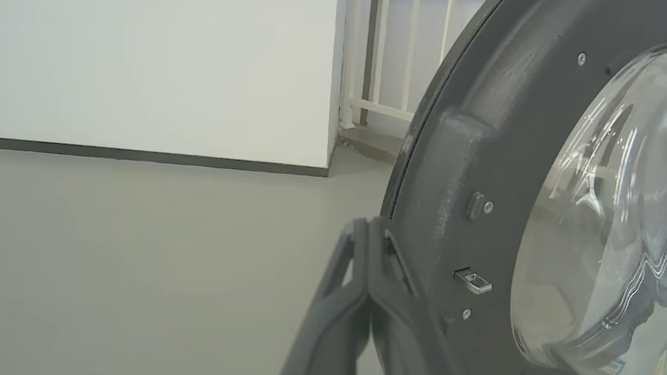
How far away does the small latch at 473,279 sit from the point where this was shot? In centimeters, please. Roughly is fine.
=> Its depth is about 22 centimeters.
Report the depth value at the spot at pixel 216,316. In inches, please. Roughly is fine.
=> Approximately 33 inches.
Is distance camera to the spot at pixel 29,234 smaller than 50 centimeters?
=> no
